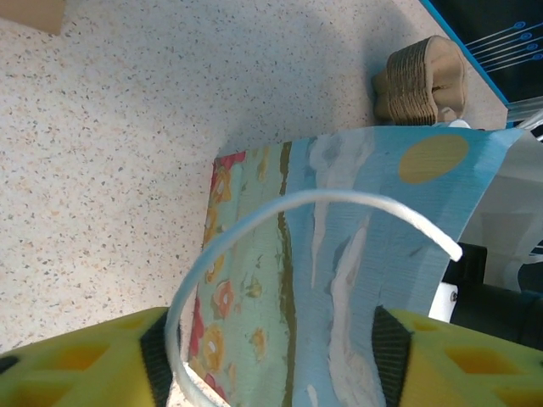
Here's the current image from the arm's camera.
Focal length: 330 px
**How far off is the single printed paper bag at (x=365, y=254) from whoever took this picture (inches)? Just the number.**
6.1

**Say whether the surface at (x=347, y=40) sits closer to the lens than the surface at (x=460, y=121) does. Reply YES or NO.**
NO

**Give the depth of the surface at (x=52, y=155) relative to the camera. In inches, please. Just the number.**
10.2

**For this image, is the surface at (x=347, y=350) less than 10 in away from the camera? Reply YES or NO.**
YES

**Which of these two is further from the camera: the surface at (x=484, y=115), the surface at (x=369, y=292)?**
surface at (x=484, y=115)

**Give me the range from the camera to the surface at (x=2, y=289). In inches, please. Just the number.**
9.5

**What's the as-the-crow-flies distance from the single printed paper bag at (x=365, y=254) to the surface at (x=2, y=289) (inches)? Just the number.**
10.3

